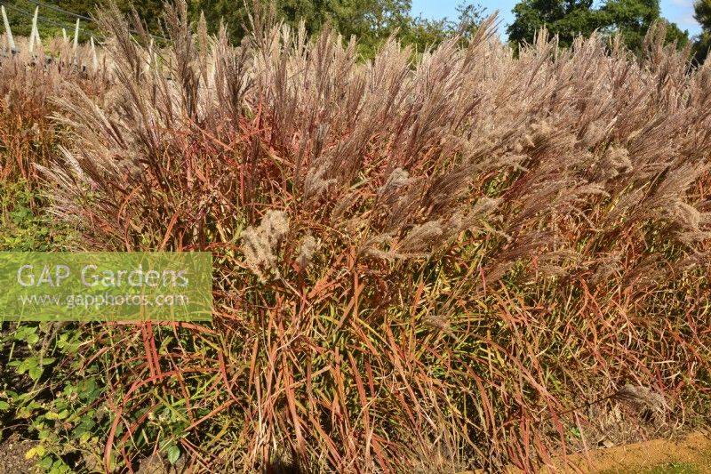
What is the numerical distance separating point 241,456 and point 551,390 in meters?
1.27

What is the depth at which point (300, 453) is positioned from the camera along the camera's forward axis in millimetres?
1716

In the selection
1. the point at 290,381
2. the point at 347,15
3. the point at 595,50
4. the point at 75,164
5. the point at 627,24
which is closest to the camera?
the point at 290,381

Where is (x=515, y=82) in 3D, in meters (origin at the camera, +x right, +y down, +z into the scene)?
(0.70, -0.67, 2.30)

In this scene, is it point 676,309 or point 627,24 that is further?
point 627,24

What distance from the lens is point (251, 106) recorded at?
242cm

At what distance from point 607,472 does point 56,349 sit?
7.68 feet

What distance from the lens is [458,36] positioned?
2.12 meters

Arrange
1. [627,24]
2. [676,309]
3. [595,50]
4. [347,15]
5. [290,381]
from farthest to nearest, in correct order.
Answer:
1. [627,24]
2. [347,15]
3. [595,50]
4. [676,309]
5. [290,381]

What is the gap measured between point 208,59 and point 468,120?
1212 millimetres

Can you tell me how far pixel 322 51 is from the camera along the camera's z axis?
6.72ft

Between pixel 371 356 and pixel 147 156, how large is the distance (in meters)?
1.06

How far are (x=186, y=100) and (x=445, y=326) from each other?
1200mm

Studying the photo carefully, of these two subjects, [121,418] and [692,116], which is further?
[692,116]

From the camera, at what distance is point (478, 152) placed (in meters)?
1.69

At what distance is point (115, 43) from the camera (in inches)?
66.5

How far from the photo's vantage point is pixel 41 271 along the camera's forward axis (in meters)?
2.47

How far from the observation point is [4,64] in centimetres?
418

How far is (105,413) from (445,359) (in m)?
1.31

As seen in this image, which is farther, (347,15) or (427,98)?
(347,15)

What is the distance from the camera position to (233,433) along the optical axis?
184cm

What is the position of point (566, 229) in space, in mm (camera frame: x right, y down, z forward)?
(927, -31, 2312)

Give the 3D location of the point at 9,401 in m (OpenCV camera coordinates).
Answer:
(-1.35, 0.64, 2.06)
